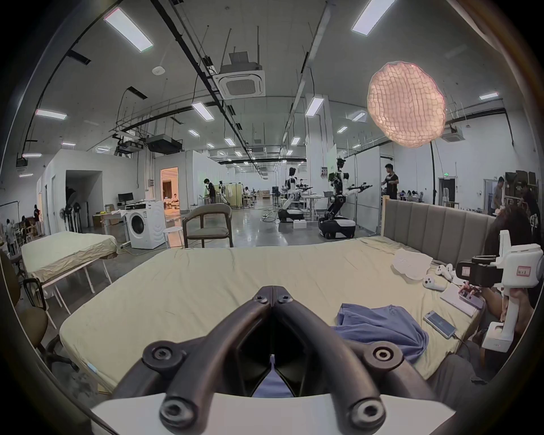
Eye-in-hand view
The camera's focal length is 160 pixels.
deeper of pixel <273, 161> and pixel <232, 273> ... Pixel <273, 161>.
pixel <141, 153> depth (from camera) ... 5.73 metres.
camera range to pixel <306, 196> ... 4.16 metres.
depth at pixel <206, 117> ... 4.23 metres.
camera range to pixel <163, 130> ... 6.09 metres.
